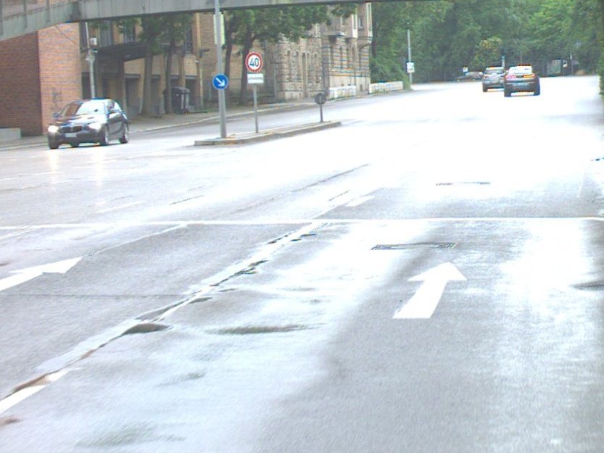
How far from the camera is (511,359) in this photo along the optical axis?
45.2 feet

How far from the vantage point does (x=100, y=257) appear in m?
22.4

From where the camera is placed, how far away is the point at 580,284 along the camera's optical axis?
18.8 meters

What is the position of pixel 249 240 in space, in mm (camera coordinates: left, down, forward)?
(514, 132, 24154)

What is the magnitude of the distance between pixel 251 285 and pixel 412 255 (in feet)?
11.9

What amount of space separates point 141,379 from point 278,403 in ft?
4.53

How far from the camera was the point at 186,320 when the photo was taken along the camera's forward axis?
53.6 feet

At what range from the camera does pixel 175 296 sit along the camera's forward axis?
1833 centimetres

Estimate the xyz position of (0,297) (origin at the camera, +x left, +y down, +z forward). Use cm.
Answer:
(220, 51, 1833)

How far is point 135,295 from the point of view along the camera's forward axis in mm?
18286

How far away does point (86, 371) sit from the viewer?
13.4m

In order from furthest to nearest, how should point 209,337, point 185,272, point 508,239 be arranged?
point 508,239, point 185,272, point 209,337

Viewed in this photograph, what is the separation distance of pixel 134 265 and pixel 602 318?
6.14m

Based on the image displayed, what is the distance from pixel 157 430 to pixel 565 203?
19.5 metres

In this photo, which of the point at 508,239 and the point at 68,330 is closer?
the point at 68,330

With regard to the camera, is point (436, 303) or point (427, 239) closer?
point (436, 303)

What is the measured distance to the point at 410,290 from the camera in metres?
18.2

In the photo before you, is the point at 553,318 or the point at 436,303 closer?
the point at 553,318

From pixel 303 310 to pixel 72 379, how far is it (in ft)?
14.6

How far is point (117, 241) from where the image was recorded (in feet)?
80.1

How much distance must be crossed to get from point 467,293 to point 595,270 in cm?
216

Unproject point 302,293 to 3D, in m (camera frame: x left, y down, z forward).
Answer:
(0.00, 0.50, 18.50)

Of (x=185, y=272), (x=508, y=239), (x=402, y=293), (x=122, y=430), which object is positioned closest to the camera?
(x=122, y=430)
